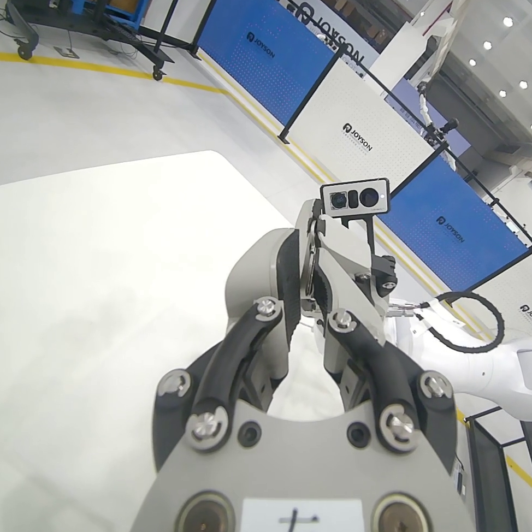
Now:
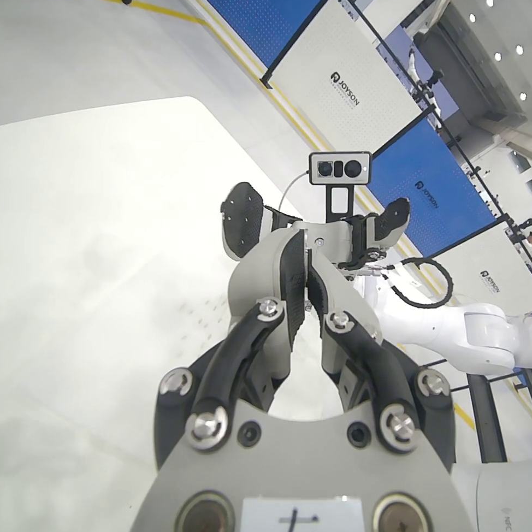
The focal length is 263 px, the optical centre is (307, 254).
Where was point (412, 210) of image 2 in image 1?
[436, 246]
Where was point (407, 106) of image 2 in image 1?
[419, 146]
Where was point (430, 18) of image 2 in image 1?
[432, 68]
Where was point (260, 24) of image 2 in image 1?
[275, 90]
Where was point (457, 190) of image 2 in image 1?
[482, 222]
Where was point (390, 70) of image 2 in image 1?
[399, 117]
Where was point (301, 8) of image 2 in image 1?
[312, 72]
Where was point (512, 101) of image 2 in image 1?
[523, 133]
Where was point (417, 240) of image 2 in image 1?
[446, 276]
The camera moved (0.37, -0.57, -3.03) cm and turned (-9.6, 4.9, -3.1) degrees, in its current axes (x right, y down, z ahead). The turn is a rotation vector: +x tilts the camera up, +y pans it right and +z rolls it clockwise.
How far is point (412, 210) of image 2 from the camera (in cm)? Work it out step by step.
Match in image 1: (436, 246)
Lens distortion: small
With the camera's turn undone = (436, 246) rotated by (9.6, -4.9, 3.1) degrees = (412, 209)
Shift in y = 209 - 210 = -1 px, too small to triangulate
Depth by eye ≈ 326.8 cm
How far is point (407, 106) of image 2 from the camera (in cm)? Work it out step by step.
Match in image 1: (419, 146)
Lens distortion: small
With the camera's turn undone = (419, 146) rotated by (9.6, -4.9, 3.1) degrees = (409, 101)
Shift in y = 101 - 106 = -5 px, too small to triangulate
Depth by eye ≈ 266.5 cm
